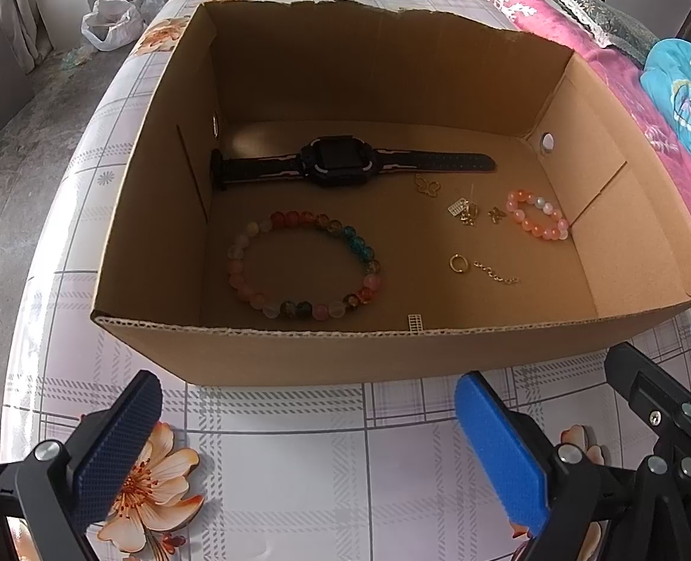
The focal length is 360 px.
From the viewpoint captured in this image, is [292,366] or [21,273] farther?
[21,273]

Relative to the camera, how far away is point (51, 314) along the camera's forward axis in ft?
0.597

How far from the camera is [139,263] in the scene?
114mm

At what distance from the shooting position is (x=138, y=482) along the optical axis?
154 millimetres

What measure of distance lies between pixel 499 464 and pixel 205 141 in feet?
0.768

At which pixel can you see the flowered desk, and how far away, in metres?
(304, 518), 0.163 metres

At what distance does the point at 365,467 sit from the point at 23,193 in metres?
1.151

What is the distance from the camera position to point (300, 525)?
16.1cm

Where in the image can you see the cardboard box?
[399,346]

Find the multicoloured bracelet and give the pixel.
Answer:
(304,263)

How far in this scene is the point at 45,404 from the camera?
0.515 ft

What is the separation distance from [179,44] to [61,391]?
0.213 m

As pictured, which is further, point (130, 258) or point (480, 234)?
point (480, 234)

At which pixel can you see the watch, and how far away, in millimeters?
[340, 163], 245 millimeters

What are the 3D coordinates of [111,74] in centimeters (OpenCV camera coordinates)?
(-84.1, -77.3, 97.4)

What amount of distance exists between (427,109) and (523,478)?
28.7 cm

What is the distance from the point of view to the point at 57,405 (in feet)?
0.522

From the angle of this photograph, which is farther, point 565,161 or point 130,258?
point 565,161

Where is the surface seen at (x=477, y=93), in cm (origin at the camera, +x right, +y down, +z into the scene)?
(11.6, -15.6, 26.4)

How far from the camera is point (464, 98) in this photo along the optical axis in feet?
0.883

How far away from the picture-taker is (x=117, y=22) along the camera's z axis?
0.975 metres
